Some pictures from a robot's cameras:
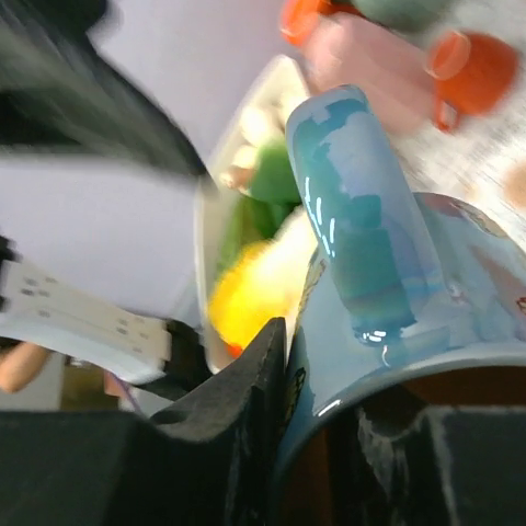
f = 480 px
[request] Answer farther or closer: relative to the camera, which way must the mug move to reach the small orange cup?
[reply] Farther
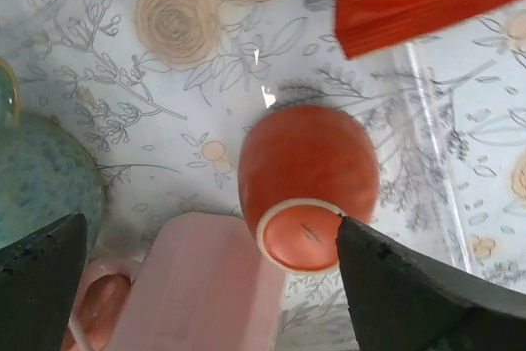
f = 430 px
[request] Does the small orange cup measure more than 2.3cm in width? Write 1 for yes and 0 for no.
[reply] 1
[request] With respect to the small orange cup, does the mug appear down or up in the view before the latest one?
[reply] Down
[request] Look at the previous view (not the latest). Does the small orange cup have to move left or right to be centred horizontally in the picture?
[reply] Left
